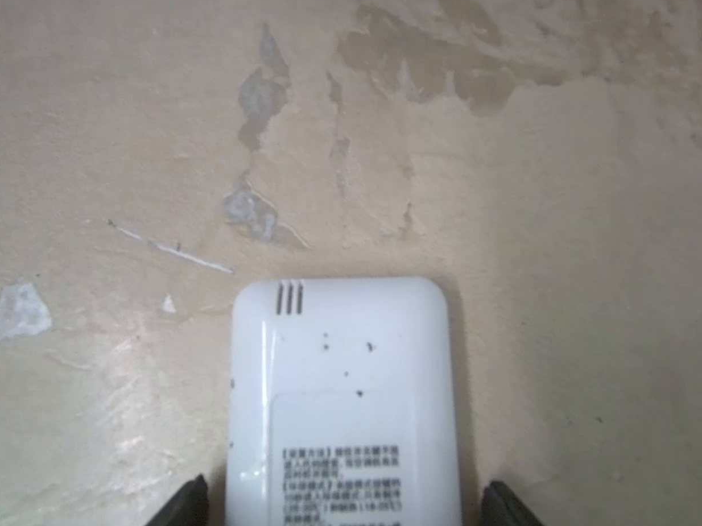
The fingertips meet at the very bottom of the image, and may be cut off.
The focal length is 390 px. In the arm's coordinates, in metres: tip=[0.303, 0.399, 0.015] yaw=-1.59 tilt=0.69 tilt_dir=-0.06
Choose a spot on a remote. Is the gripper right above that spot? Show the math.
Remote: pixel (338, 427)
Where the gripper would land: (341, 511)
Error right in the image ~ -0.001 m
Error up in the image ~ 0.019 m
Image right, in the arm's axes = (cos(yaw), sin(yaw)) = (cos(-1.59), sin(-1.59)) = (-0.019, -1.000)
Image up, in the arm's axes = (-sin(yaw), cos(yaw)) = (1.000, -0.019)
Move = error right * image right + error up * image up = -0.001 * (-0.019, -1.000) + 0.019 * (1.000, -0.019) = (0.019, 0.001) m
Target = tip + move = (0.303, 0.399) + (0.019, 0.001) = (0.322, 0.400) m
Length of the move = sqrt(0.019**2 + 0.001**2) = 0.019 m
Lined up (within 0.02 m)? 0.019 < 0.02, so yes
